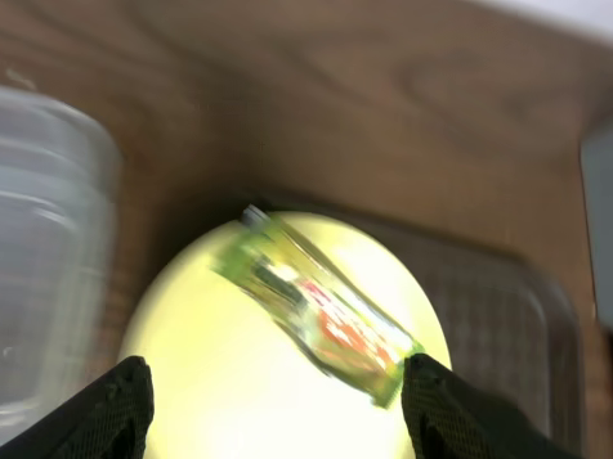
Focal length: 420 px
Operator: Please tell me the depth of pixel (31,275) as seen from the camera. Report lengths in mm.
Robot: I'd say 202 mm.
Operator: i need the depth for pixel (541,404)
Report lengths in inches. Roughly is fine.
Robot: It's about 12 in away.
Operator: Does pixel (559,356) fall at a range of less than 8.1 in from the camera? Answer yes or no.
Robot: no
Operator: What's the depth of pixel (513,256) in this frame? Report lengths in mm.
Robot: The camera is 314 mm from pixel (513,256).
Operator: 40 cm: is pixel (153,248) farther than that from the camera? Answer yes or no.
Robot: no
